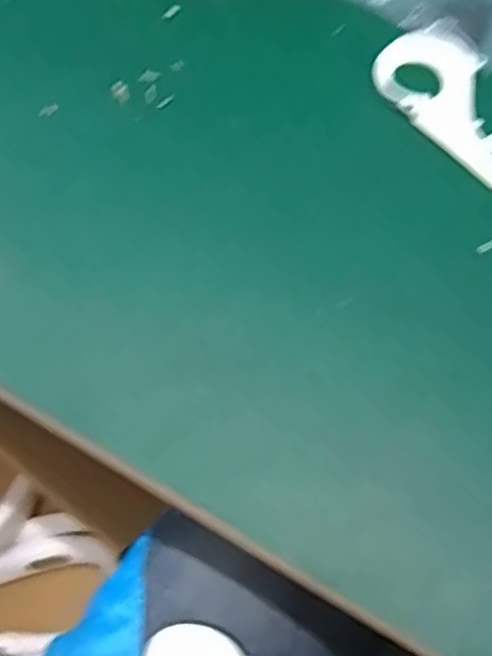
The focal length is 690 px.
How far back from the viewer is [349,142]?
34.8 centimetres

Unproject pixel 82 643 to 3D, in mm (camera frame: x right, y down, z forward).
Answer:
(-90, 174, 386)

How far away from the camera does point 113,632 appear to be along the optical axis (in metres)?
0.380

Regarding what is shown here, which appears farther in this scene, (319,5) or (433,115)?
(319,5)

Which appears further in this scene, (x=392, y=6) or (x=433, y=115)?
(x=392, y=6)

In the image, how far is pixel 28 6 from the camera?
1.343 feet

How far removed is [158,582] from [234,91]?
0.270m

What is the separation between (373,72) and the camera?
356 millimetres

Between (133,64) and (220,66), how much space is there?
0.150 feet

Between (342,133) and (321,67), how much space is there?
0.043 metres

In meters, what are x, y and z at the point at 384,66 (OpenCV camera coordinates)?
(0.072, -0.135, 0.356)

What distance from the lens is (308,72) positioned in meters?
0.364

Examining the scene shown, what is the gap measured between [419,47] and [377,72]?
0.084 ft

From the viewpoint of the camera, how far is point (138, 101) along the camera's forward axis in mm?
371

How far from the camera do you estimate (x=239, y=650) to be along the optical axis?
0.336m

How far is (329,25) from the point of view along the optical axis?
1.234 ft

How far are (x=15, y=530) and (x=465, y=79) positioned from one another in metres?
0.897

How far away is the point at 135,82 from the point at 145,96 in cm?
1.0

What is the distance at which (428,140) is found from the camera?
13.32 inches

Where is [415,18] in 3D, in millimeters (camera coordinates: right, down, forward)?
(91, -166, 369)
